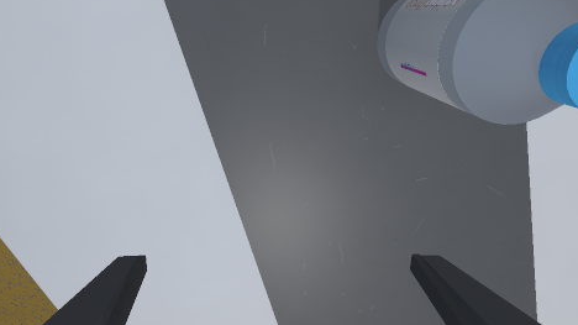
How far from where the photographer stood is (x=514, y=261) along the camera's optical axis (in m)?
0.347

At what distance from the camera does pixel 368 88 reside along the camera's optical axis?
0.277 meters

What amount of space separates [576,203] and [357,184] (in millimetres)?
175

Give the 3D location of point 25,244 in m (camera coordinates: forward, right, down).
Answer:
(0.286, -0.201, 0.062)

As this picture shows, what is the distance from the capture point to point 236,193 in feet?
0.959

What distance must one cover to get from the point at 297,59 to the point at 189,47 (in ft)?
0.232

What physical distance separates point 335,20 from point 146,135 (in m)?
0.148

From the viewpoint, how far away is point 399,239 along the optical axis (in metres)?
0.325

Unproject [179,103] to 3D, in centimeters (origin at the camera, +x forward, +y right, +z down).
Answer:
(26.4, -7.5, -4.1)

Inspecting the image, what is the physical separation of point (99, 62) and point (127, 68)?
0.018 metres

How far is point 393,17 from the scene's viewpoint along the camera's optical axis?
0.808ft

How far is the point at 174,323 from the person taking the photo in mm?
330

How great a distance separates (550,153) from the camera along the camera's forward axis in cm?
31.5

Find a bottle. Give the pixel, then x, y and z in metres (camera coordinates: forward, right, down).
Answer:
(513,48), at (0.160, 0.085, -0.044)

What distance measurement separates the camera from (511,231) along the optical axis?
33.6cm
